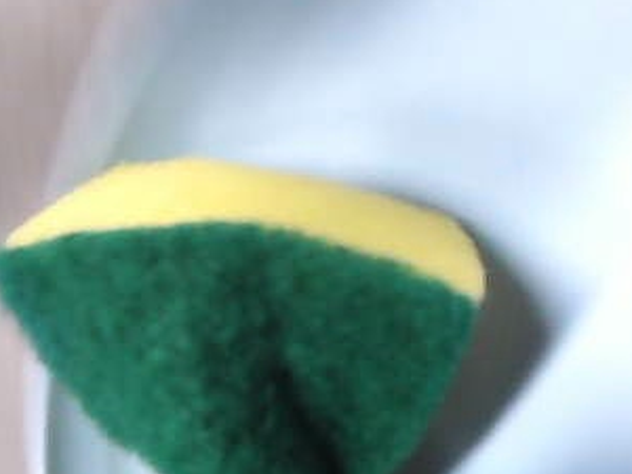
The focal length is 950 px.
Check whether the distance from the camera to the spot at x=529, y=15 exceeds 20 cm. no
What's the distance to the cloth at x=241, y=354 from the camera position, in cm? 12.1 cm
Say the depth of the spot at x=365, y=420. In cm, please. 13.1 cm
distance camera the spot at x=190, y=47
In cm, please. 18.9 cm
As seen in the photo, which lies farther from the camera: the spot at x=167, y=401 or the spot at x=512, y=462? the spot at x=512, y=462
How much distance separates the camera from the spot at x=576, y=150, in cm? 15.4 cm
